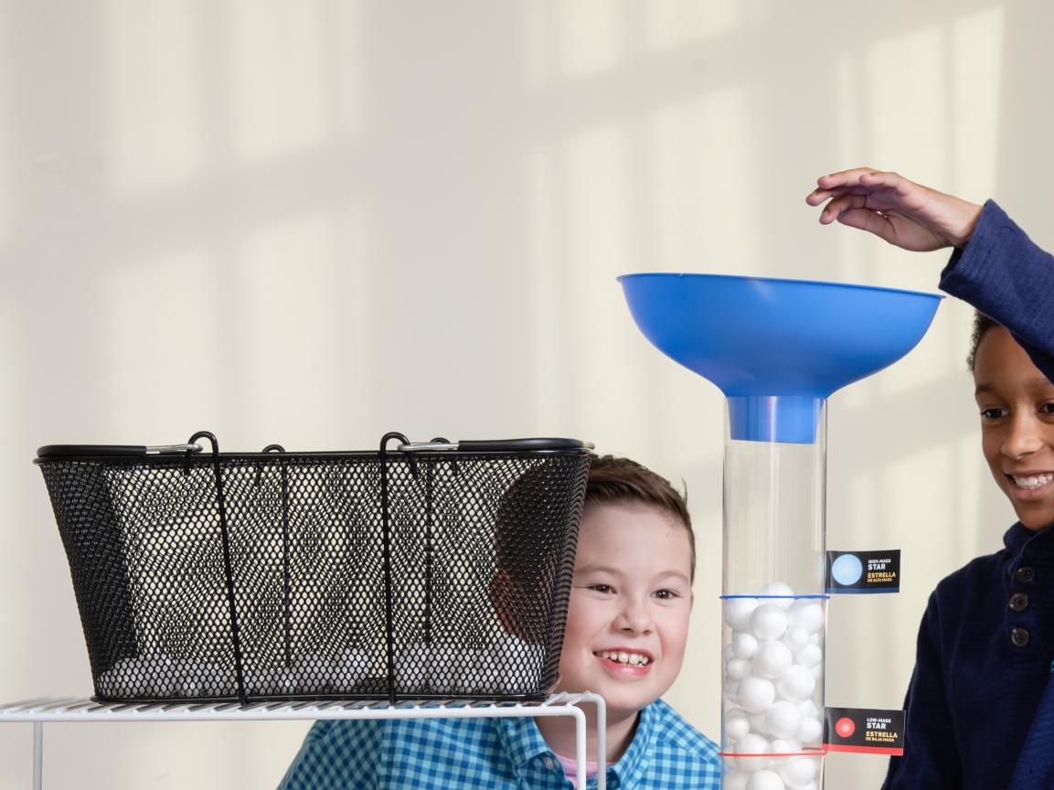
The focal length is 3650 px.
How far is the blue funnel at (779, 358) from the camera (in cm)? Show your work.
Edges: (618, 280), (939, 307)
True size ≈ 24.7 cm
Apparent size = √((939 − 618)² + (307 − 280)²) = 322 px
Depth = focal length × true size ÷ apparent size = 3650 × 24.7 ÷ 322 = 280.0 cm
